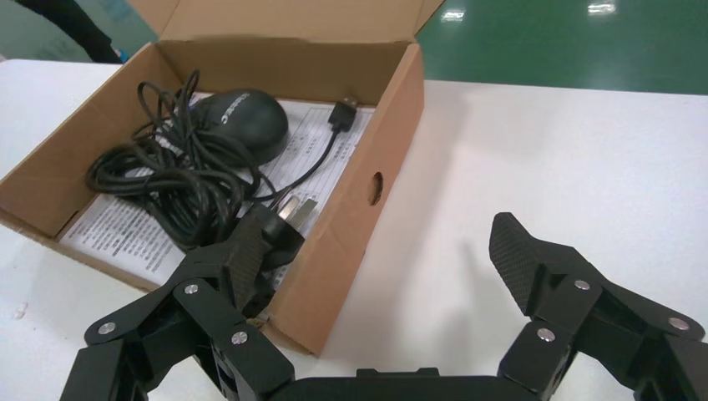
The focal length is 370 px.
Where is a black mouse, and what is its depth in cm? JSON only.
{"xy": [242, 113], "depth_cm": 23.0}
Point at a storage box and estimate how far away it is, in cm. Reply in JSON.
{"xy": [318, 50], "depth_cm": 23.7}
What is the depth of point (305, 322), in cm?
14.8
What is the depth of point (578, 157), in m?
0.19
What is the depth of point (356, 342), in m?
0.17
